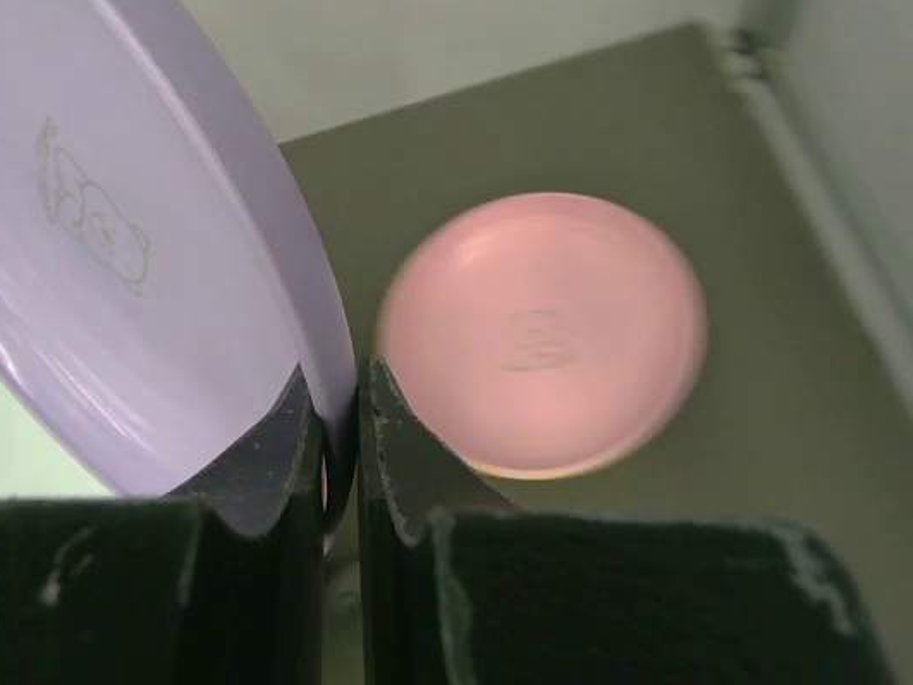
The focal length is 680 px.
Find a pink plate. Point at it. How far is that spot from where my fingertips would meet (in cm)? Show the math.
Where the fingertips would meet: pixel (345, 369), depth: about 14.9 cm
Pink plate: pixel (544, 324), depth: about 45.8 cm
Ahead = object depth - fingertip depth = 45.8 - 14.9 = 30.9 cm
Right of the fingertips: about 12.7 cm
Down from the fingertips: about 1.2 cm
Straight-line distance = sqrt(ahead^2 + right^2 + down^2) = sqrt(30.9^2 + 12.7^2 + 1.2^2) = 33.4 cm
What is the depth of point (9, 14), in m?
0.14
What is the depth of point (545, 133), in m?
0.55
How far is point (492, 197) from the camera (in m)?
0.54
